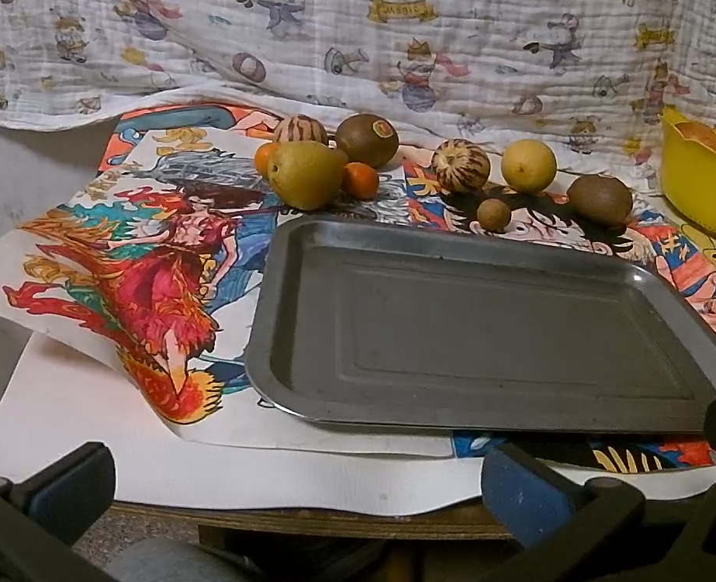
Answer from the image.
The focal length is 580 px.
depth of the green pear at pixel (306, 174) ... 420 millimetres
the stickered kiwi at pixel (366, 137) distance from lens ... 516 millimetres
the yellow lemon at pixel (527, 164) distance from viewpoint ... 528 millimetres
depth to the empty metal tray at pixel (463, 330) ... 336 millimetres
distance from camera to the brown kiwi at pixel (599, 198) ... 503 millimetres
